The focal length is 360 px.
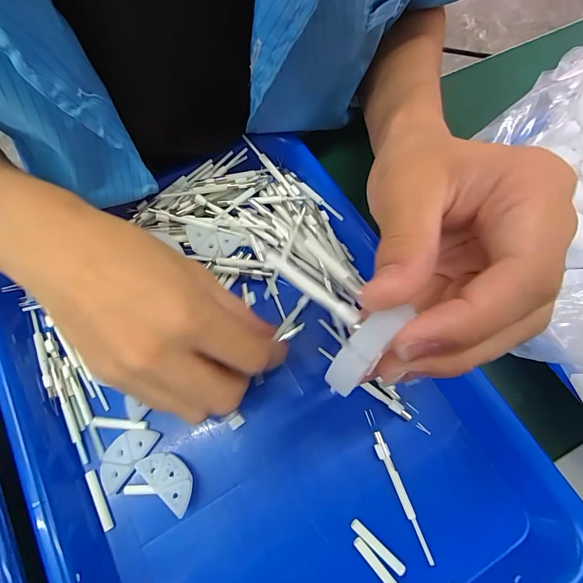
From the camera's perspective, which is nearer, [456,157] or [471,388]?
[456,157]

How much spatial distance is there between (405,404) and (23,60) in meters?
0.262

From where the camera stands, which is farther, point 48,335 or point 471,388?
point 48,335

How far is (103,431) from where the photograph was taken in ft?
0.711

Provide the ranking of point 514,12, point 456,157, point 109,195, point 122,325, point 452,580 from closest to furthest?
point 456,157 → point 122,325 → point 452,580 → point 109,195 → point 514,12

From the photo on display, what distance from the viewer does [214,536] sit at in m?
0.209

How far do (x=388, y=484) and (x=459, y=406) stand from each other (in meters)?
0.062

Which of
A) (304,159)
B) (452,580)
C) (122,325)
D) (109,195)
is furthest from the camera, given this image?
(304,159)

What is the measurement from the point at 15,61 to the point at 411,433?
276mm

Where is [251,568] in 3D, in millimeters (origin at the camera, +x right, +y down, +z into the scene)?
(-23, 157, 202)

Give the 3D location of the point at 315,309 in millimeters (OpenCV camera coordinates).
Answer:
(16, 12, 245)

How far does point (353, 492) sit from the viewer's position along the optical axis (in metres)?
0.207

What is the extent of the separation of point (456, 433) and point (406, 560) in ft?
0.241

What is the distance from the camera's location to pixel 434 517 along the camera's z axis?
0.202 meters

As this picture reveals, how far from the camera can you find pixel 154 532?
206mm

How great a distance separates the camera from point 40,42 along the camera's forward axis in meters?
0.152

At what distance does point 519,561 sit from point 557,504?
0.116ft

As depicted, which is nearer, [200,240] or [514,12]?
[200,240]

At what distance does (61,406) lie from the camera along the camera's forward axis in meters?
0.217

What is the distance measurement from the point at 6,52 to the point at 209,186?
0.127 meters

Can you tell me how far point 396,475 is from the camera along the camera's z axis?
20.8 cm

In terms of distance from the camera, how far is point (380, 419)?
22.0 cm

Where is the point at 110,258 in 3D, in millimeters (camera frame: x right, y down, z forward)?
(-85, -16, 165)
